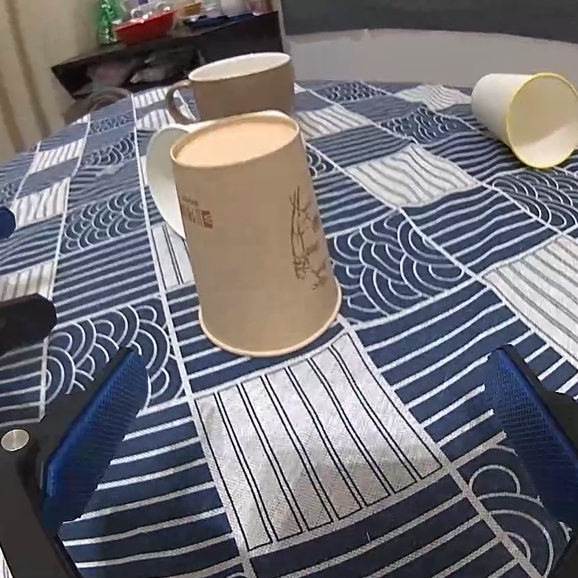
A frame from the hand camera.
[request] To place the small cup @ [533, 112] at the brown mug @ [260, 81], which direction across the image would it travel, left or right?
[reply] left
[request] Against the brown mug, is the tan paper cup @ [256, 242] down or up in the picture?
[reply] down
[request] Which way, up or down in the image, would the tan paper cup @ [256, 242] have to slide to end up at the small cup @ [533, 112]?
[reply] up
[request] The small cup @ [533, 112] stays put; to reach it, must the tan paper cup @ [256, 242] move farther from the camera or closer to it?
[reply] farther
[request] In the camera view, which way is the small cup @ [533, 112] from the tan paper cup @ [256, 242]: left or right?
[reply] right
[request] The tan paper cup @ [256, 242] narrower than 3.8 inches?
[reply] yes
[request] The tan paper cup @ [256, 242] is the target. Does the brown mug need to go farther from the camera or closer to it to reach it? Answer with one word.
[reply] closer
